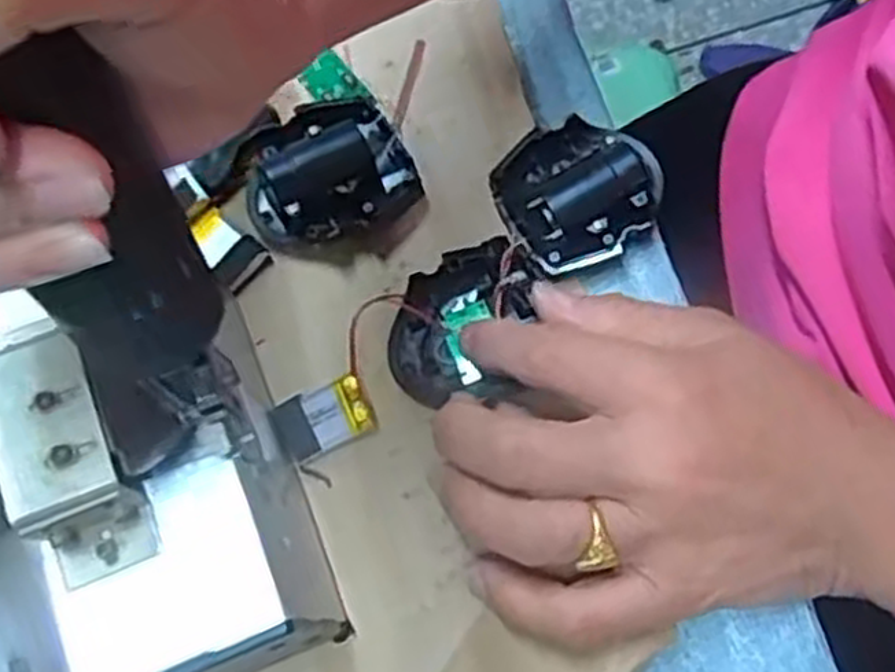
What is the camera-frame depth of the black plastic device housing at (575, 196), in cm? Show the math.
Opposite edges: (516, 243), (637, 140)
Real size across the line of sight ≈ 5.7 cm
Size in pixels = √((637 − 516)² + (243 − 140)²) = 159 px
Focal length ≈ 960 px
Distance = focal length × real size ÷ size in pixels = 960 × 5.7 ÷ 159 = 34.4 cm
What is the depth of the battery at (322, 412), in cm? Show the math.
Opposite edges: (277, 439), (367, 399)
Real size across the line of sight ≈ 3.3 cm
Size in pixels = √((367 − 277)² + (439 − 399)²) = 98 px
Distance = focal length × real size ÷ size in pixels = 960 × 3.3 ÷ 98 = 32.3 cm
